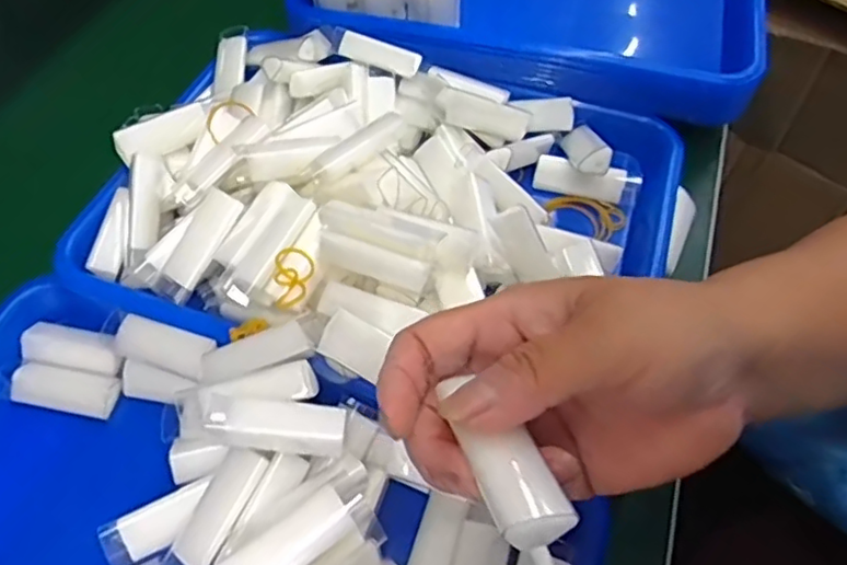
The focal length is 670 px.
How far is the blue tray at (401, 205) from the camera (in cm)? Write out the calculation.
Endpoints: (118, 154), (676, 205)
Actual span: about 33.5 cm
Apparent span = sqrt((676 - 118)^2 + (205 - 154)^2) = 560 px
Distance = focal length * actual span / apparent span = 670 * 33.5 / 560 = 40.1 cm
